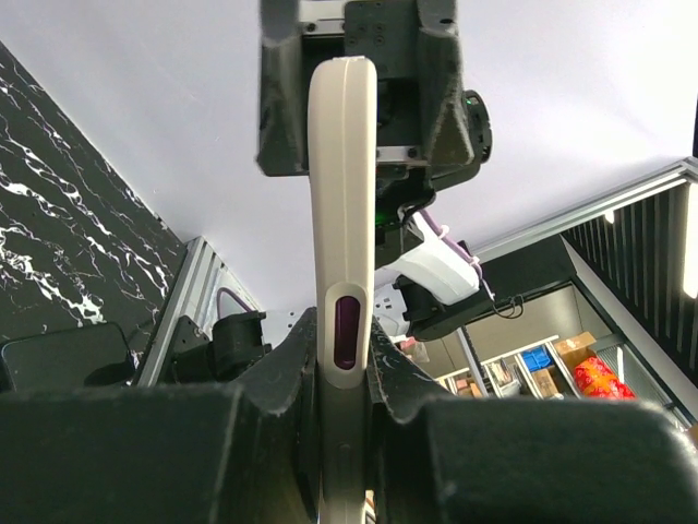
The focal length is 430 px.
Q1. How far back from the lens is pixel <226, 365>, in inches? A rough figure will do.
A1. 21 inches.

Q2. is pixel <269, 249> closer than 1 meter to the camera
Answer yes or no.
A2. Yes.

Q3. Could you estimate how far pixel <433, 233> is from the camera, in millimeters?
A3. 443 millimeters.

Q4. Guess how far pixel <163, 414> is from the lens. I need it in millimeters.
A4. 33 millimeters.

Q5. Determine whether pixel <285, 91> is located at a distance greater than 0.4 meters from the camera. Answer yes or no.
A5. No.

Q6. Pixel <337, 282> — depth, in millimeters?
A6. 87 millimeters.

